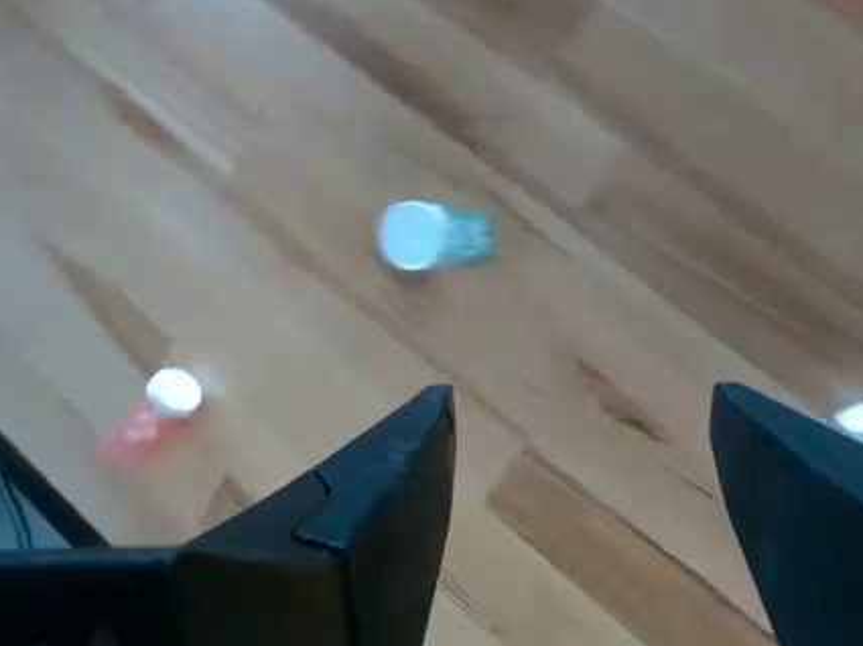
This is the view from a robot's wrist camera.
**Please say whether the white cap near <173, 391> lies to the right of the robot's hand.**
Nope

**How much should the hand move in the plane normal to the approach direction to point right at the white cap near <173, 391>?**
20.1 cm to the left and 11.2 cm down

